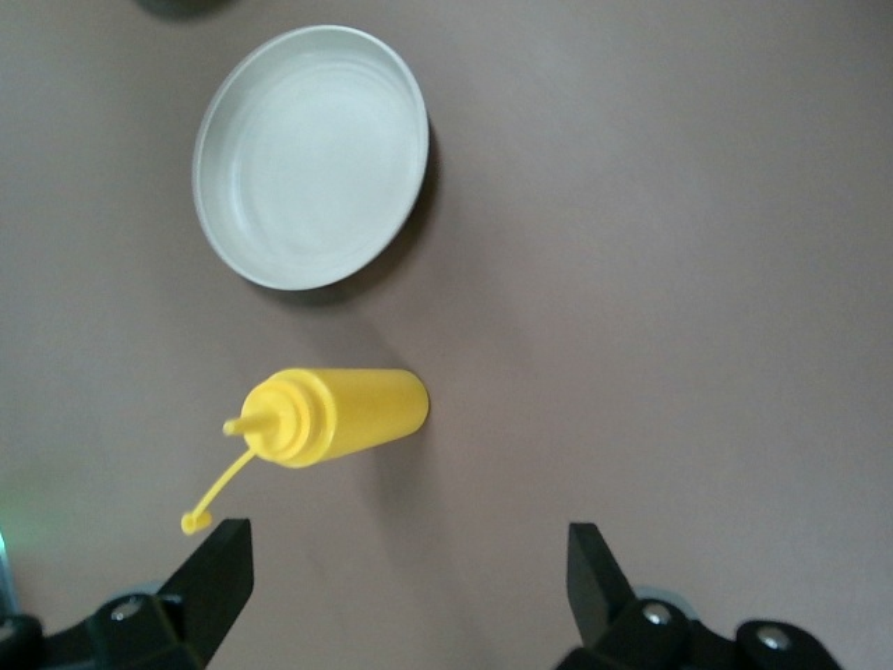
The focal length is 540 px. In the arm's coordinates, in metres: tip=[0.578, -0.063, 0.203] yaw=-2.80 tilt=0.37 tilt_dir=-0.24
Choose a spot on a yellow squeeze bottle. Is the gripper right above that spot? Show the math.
Yellow squeeze bottle: at (304, 418)
Spot straight below the gripper: (527, 450)
Gap right in the picture ~ -0.081 m
Gap up in the picture ~ 0.030 m
Picture right, in the arm's axes = (cos(yaw), sin(yaw)) = (cos(-2.80), sin(-2.80)) = (-0.942, -0.335)
Picture up, in the arm's axes = (-sin(yaw), cos(yaw)) = (0.335, -0.942)
Move = gap right * picture right + gap up * picture up = -0.081 * (-0.942, -0.335) + 0.030 * (0.335, -0.942) = (0.086, -0.001) m
New position = tip + move = (0.578, -0.063) + (0.086, -0.001) = (0.664, -0.064) m
Distance to move = sqrt(0.086**2 + (-0.001)**2) = 0.086 m
Lined up (within 0.02 m)? 0.086 >= 0.02, so no
